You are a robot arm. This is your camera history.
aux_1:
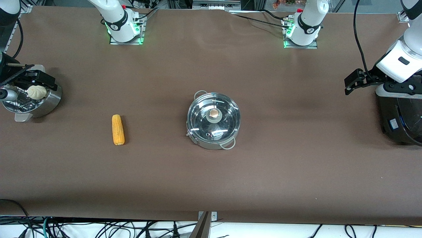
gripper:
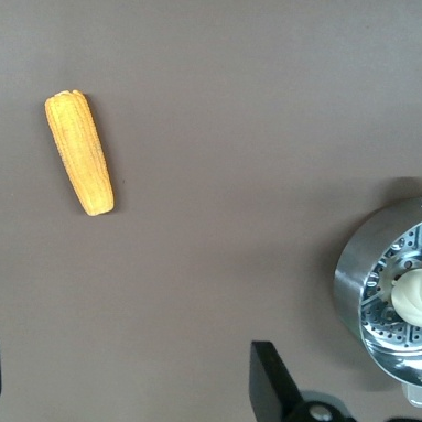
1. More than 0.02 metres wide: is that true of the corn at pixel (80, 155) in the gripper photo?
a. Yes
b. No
a.
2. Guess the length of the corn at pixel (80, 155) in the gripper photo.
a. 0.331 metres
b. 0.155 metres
b.
